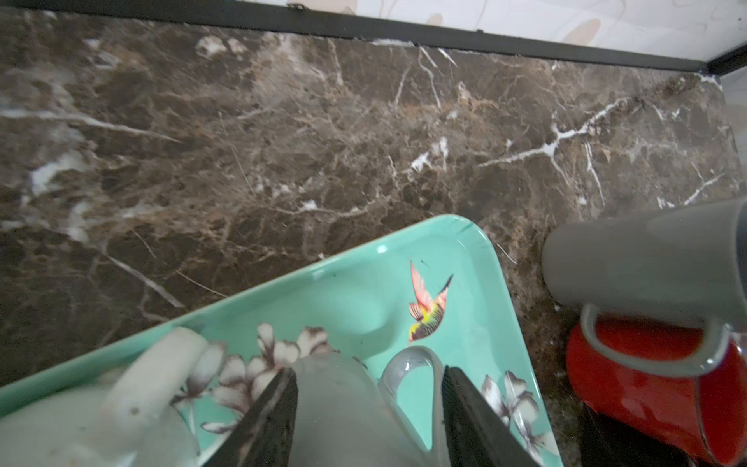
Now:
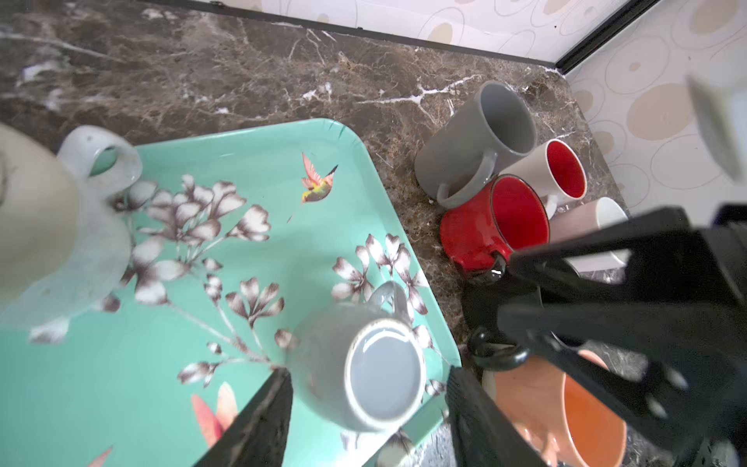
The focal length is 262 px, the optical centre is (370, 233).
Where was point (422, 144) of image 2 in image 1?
[552, 222]
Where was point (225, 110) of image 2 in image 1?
[313, 204]
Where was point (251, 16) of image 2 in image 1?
[345, 33]
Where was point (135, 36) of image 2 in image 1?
[188, 90]
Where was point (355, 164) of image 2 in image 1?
[476, 274]
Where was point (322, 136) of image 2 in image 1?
[437, 233]
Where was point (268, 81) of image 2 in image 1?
[368, 147]
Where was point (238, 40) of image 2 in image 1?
[329, 80]
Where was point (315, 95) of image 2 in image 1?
[427, 161]
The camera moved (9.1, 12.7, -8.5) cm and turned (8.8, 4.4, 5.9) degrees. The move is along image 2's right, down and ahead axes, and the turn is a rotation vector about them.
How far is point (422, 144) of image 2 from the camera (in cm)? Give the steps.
Match in image 1: (552, 222)
Lens distortion: small
With the camera's turn undone = (552, 222) rotated by (-8.8, -4.4, -5.9) degrees = (524, 245)
Parallax in x = 524 - 422 = 102 px
Pixels from centre = 524 - 370 = 154 px
Depth = (focal length * move right - pixels from centre * move ahead) / parallax = (262 * 9.1 - 154 * (-8.5)) / 102 = (2384.2 - (-1309)) / 102 = 3693.2 / 102 = 36.2 cm
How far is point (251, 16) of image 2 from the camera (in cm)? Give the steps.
Match in image 1: (345, 33)
Lens distortion: small, but non-square pixels can throw off triangulation
Depth ~ 30.7 cm
